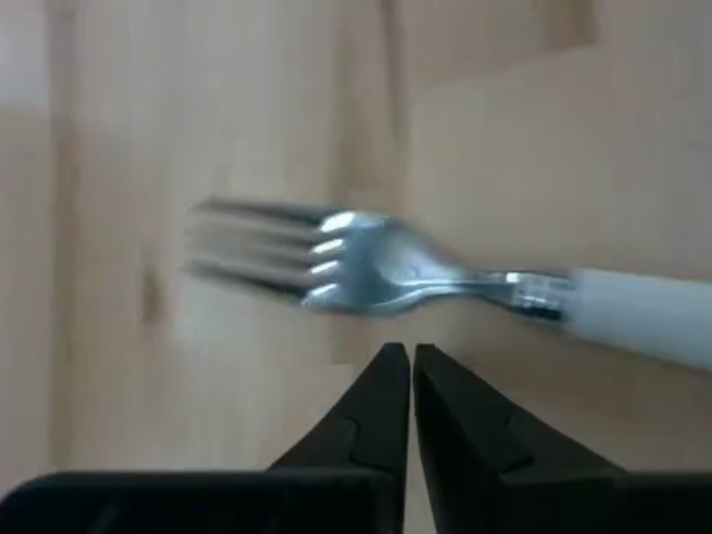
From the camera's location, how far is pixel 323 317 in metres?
0.127

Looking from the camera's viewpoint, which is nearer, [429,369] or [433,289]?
[429,369]

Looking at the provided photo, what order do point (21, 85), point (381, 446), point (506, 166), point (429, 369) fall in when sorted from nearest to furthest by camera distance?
point (381, 446), point (429, 369), point (506, 166), point (21, 85)

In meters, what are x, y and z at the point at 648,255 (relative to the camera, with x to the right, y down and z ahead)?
(0.056, -0.002, 0.096)

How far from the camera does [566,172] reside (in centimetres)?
10.4

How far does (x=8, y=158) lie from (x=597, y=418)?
0.707ft

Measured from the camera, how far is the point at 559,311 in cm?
9.8

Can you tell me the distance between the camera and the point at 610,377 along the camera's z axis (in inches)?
3.82

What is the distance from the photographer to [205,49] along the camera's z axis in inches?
6.04

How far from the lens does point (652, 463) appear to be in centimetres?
9.2

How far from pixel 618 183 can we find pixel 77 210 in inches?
6.45

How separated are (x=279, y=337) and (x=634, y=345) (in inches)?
3.21

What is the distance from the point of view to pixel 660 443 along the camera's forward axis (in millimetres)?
92

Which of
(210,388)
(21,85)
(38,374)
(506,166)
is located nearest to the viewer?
(506,166)

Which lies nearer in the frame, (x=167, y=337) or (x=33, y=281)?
(x=167, y=337)

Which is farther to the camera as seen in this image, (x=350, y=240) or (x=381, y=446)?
(x=350, y=240)

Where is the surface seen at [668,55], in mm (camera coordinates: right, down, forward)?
(61, -41, 98)

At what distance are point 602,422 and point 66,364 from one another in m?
0.161

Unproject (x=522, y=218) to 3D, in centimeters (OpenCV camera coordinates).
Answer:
(3.5, -1.0, 10.8)

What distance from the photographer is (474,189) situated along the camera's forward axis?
0.113 metres

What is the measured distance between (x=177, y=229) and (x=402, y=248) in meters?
0.073

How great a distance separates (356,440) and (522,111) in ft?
0.264

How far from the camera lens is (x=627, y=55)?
101 mm
